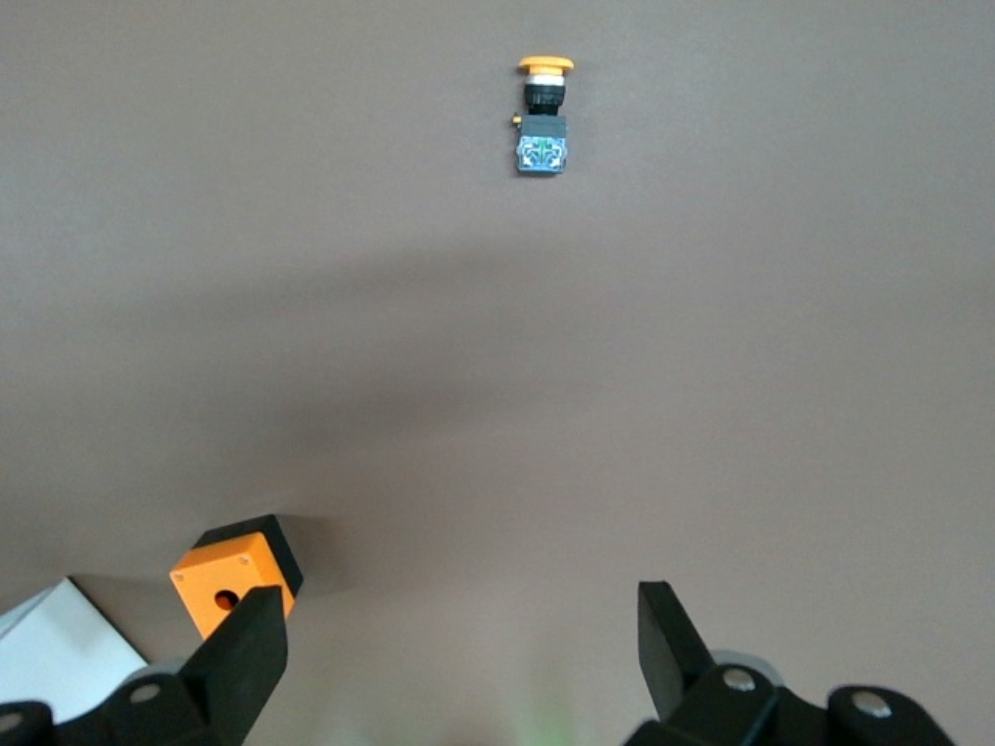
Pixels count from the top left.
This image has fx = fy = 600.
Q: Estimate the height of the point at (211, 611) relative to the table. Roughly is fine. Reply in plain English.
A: Its height is 6 cm.
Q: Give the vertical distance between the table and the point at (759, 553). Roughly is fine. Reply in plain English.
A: Its height is 0 cm.
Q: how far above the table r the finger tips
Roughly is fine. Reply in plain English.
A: The drop is 35 cm.
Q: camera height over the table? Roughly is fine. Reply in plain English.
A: The camera is at 49 cm.
